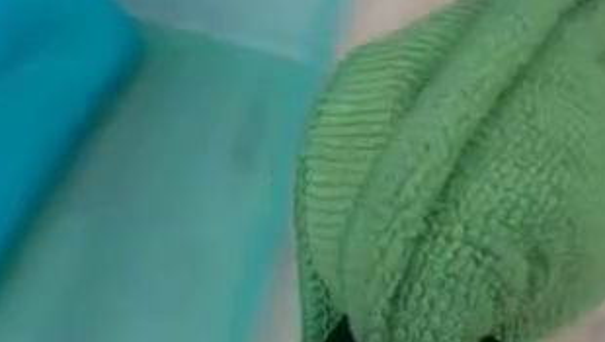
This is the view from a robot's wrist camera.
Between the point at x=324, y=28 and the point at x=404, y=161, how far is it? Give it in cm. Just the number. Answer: 21.6
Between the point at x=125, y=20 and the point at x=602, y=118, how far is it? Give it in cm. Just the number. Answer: 22.6
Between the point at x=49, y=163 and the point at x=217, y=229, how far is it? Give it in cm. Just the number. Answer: 7.3
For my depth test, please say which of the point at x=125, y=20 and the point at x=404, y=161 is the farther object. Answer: point at x=125, y=20
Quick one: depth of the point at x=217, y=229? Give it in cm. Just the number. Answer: 26.6
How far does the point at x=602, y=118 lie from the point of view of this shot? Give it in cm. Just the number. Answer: 10.9
